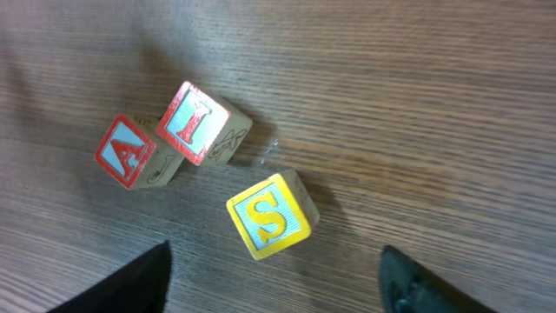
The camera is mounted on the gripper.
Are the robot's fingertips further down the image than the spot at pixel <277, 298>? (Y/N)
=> N.
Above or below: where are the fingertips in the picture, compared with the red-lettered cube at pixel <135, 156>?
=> Below.
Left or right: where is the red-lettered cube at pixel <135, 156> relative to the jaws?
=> Left.
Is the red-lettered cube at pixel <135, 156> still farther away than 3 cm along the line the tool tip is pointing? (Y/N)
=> Y.
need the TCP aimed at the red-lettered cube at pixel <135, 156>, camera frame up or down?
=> Up.
